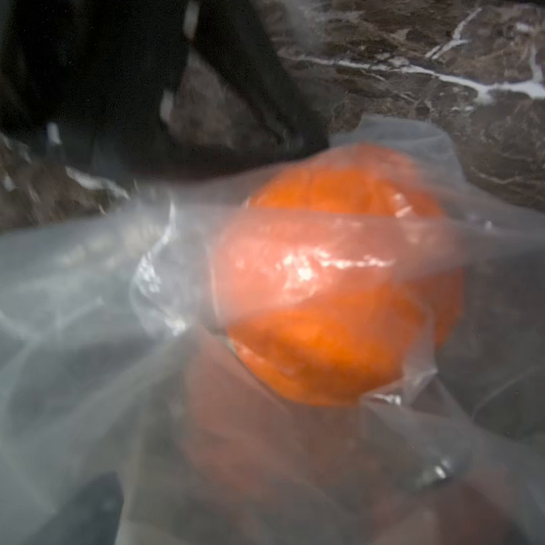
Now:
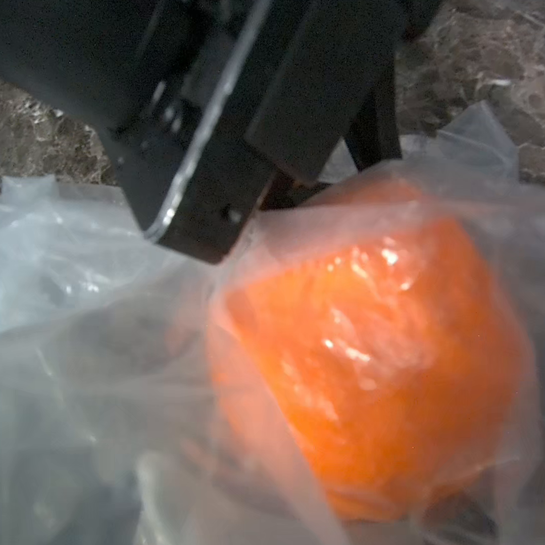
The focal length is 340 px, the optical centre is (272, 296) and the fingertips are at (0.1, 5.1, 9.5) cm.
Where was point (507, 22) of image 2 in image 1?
[387, 99]
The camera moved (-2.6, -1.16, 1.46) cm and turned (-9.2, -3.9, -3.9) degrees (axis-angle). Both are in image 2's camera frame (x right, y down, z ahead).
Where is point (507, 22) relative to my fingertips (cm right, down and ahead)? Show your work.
In image 1: (387, 99)
Lens distortion: small
Corrected for the turn = (387, 99) rotated by (9.2, 3.9, 3.9) degrees = (446, 21)
Shift in x = 446 - 507 = -61 px
Pixels from centre = 446 - 272 = 174 px
Depth = (focal length * move right - pixels from centre * move ahead) / shift = (340 * (-2.6) - 174 * 1.46) / (-61) = (-884 - 254.04) / (-61) = -1138.04 / (-61) = 18.7 cm
Right of the camera ~ 13.0 cm
Down from the camera ~ -14.1 cm
From the fingertips = (right, down, depth) - fingertips = (13.0, -14.1, 18.7) - (0.1, 5.1, 9.5) = (12.9, -19.2, 9.2) cm
Between the fingers? no
